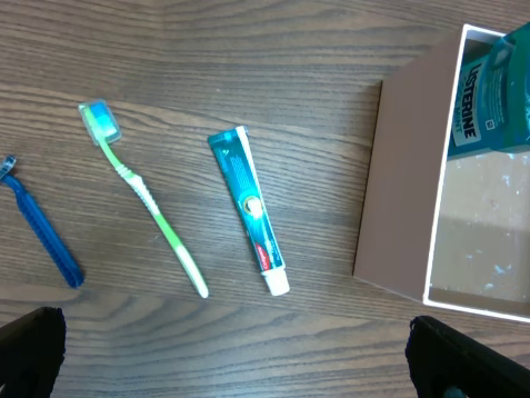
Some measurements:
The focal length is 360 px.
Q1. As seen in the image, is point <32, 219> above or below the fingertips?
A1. Above

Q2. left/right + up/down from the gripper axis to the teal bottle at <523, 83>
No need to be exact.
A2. Right: 17 cm, up: 4 cm

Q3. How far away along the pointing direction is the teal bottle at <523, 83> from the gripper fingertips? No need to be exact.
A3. 14 cm

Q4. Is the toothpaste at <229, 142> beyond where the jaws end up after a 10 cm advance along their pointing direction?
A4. Yes

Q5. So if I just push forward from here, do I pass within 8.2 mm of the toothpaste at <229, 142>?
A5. No

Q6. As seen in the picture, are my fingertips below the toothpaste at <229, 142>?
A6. Yes

